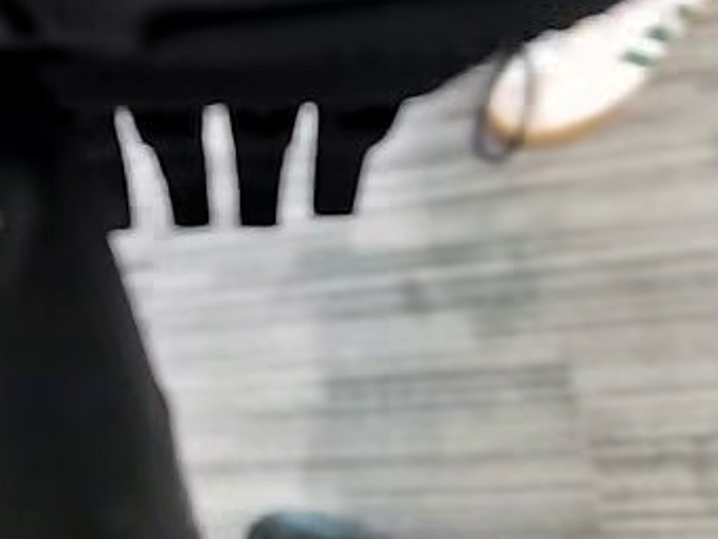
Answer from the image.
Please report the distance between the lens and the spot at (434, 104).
626 mm
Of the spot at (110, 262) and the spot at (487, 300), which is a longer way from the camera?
the spot at (487, 300)
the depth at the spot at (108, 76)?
60 mm
